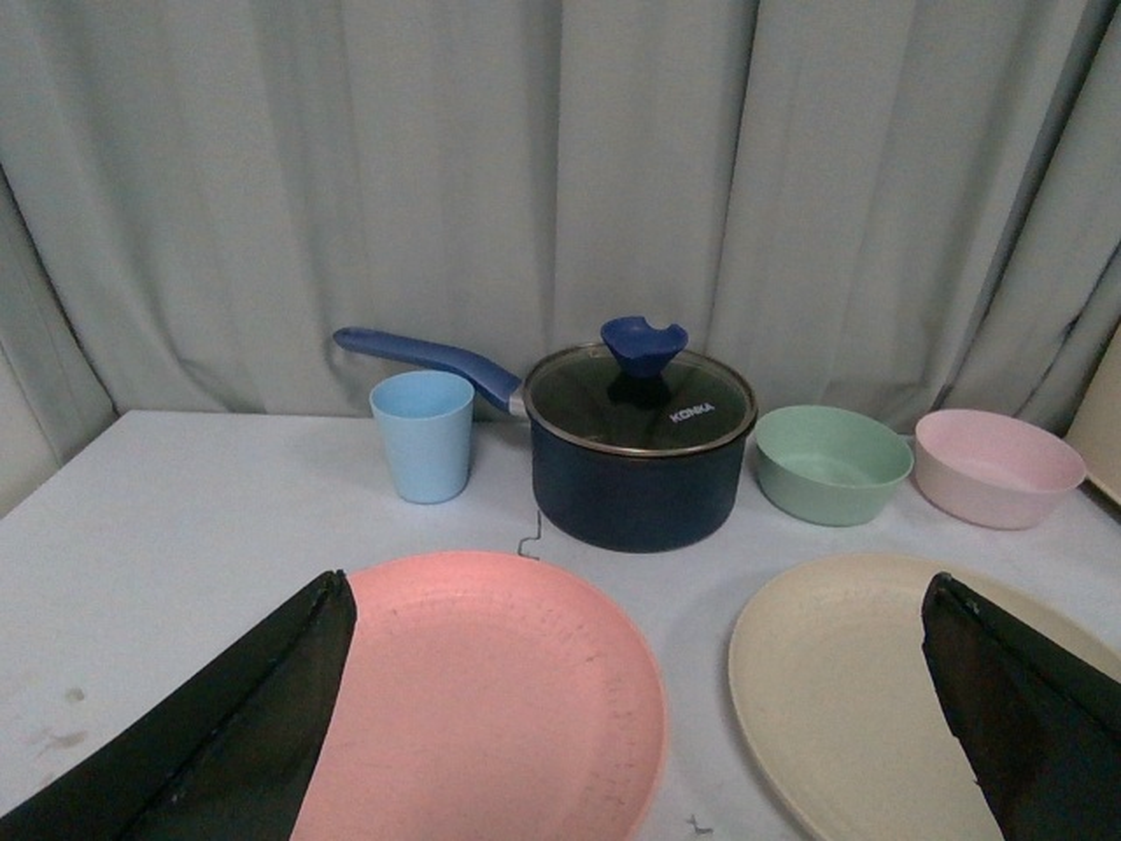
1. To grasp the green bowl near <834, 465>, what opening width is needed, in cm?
11.4 cm
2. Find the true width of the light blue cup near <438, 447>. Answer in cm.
6.5 cm
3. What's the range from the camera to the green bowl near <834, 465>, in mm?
590 mm
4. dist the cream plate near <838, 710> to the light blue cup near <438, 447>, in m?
0.307 m
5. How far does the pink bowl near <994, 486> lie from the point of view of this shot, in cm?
50.9 cm
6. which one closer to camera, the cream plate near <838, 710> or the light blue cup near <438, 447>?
The cream plate
